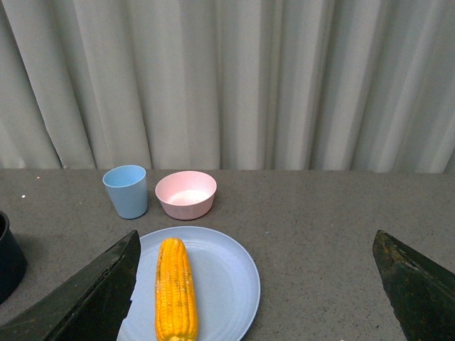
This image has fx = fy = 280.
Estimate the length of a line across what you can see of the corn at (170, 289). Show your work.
Real size ≈ 4.8 cm
Edge pixels: (155, 289), (193, 289)
Apparent size = 193 − 155 = 38 px
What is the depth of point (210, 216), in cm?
55.2
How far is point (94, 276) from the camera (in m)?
0.074
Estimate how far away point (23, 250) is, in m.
0.479
